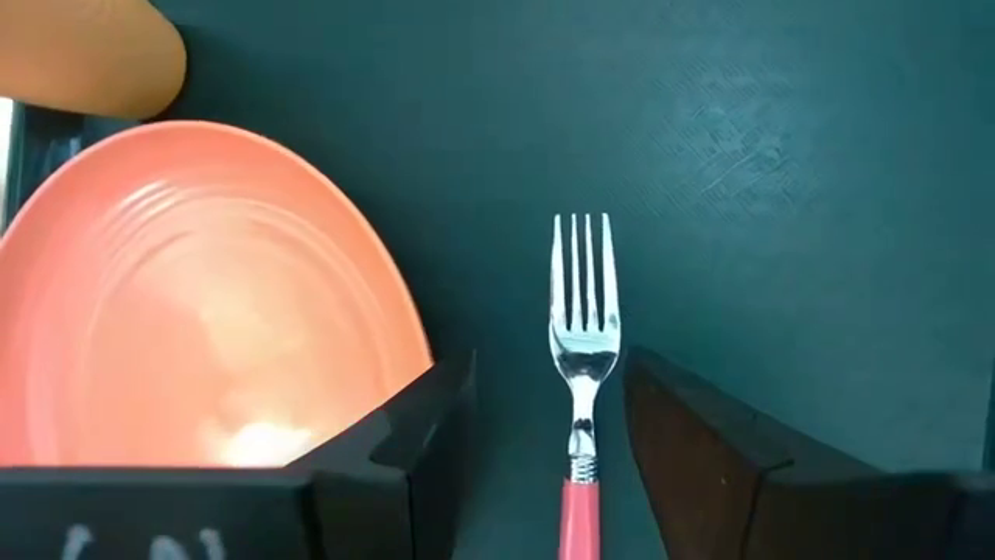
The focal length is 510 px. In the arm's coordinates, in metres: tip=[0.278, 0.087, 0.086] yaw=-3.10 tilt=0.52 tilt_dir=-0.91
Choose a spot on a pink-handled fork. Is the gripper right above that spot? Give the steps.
Pink-handled fork: at (583, 333)
Going straight down, the gripper lands at: (605, 346)
Error right in the image ≈ -0.009 m
Error up in the image ≈ 0.005 m
Image right, in the arm's axes = (cos(yaw), sin(yaw)) = (cos(-3.10), sin(-3.10)) = (-0.999, -0.042)
Image up, in the arm's axes = (-sin(yaw), cos(yaw)) = (0.042, -0.999)
Move = error right × image right + error up × image up = -0.009 × (-0.999, -0.042) + 0.005 × (0.042, -0.999) = (0.009, -0.005) m
New position = tip + move = (0.278, 0.087) + (0.009, -0.005) = (0.287, 0.082) m
Distance to move = √(0.009² + (-0.005)²) = 0.010 m
Lined up (within 0.02 m)? 0.010 < 0.02, so yes
